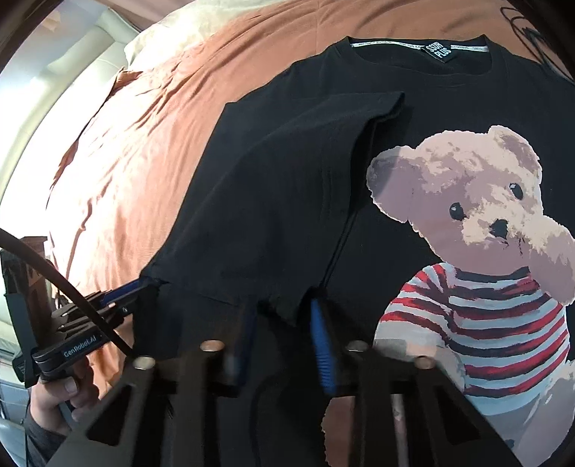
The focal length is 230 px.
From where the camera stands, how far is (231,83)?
27.6 centimetres

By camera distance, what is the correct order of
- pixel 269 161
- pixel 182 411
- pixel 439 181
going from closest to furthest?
pixel 182 411 < pixel 439 181 < pixel 269 161

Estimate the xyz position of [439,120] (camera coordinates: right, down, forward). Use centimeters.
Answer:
(9.3, -7.0, 11.1)

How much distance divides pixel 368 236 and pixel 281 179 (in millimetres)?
61

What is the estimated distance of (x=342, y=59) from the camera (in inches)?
6.52

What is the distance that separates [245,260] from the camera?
0.477ft

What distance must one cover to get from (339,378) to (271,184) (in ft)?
0.366

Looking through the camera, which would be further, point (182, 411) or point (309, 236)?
point (309, 236)

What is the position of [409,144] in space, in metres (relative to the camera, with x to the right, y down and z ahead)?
(0.070, -0.052, 0.117)

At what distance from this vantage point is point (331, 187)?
12.6 cm

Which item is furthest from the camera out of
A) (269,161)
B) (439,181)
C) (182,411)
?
(269,161)

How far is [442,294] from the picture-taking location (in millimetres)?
88

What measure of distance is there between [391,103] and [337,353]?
13.9cm

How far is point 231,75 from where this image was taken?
287 millimetres

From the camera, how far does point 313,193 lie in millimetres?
132

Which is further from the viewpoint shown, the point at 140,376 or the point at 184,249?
the point at 184,249

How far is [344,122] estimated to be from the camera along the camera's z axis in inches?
4.82

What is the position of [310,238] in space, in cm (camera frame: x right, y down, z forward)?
(1.3, 0.3, 13.2)

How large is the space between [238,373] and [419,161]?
0.432 feet

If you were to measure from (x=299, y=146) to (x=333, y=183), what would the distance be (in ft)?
0.104

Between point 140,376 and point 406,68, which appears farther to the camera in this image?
point 406,68

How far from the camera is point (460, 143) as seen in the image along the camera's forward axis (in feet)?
0.331
